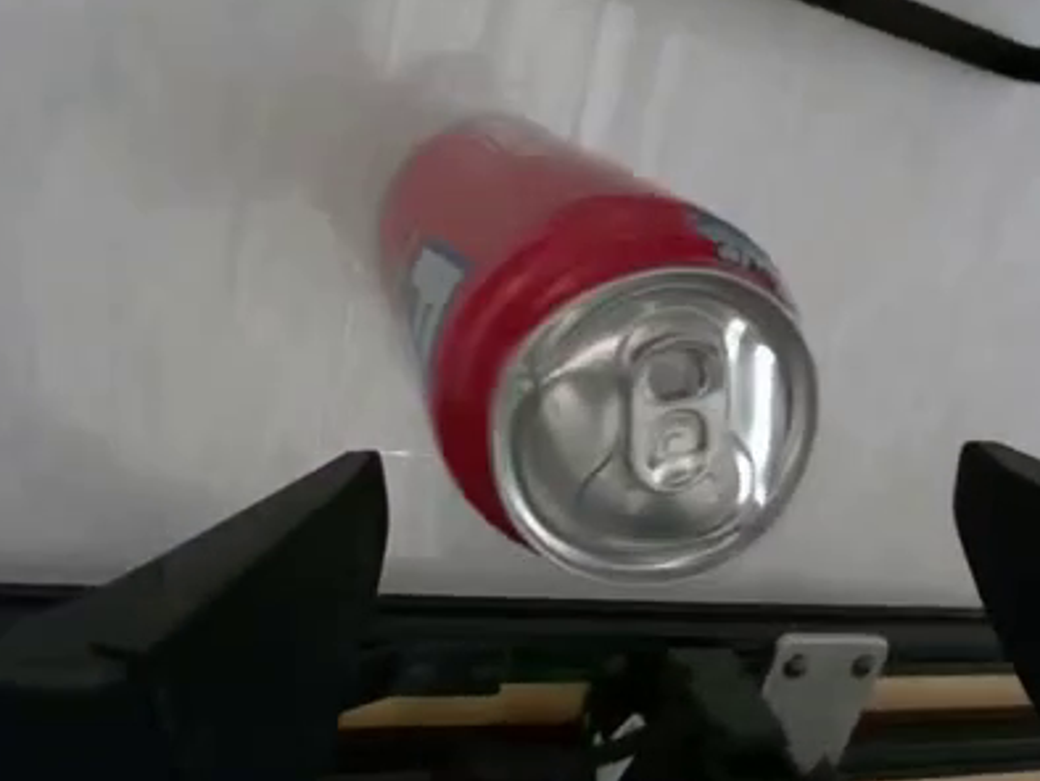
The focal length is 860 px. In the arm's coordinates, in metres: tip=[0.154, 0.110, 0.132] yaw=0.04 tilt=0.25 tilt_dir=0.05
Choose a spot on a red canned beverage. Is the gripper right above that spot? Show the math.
Red canned beverage: pixel (595, 304)
Where the gripper would land: (626, 439)
Error right in the image ~ -0.004 m
Error up in the image ~ 0.020 m
Image right, in the arm's axes = (cos(yaw), sin(yaw)) = (cos(0.04), sin(0.04)) = (0.999, 0.040)
Image up, in the arm's axes = (-sin(yaw), cos(yaw)) = (-0.040, 0.999)
Move = error right * image right + error up * image up = -0.004 * (0.999, 0.040) + 0.020 * (-0.040, 0.999) = (-0.005, 0.020) m
Goal = tip + move = (0.154, 0.110) + (-0.005, 0.020) = (0.149, 0.130) m
Distance to move = sqrt((-0.005)**2 + 0.020**2) = 0.021 m
Lined up (within 0.02 m)? 0.021 >= 0.02, so no
